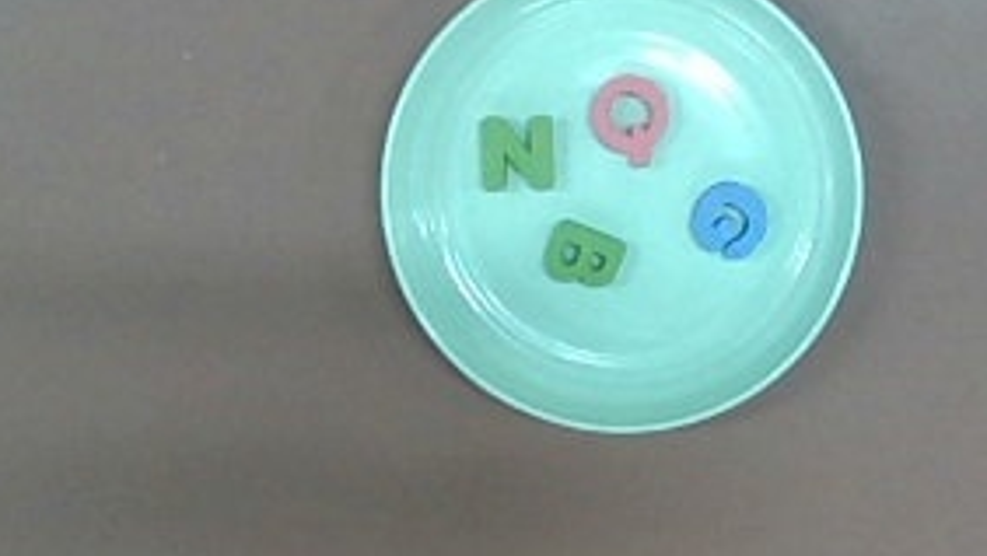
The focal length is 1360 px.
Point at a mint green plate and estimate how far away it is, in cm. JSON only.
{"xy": [628, 260], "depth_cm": 58.3}
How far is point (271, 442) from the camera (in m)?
0.603
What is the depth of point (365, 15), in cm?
57.2
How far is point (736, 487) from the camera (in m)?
0.602
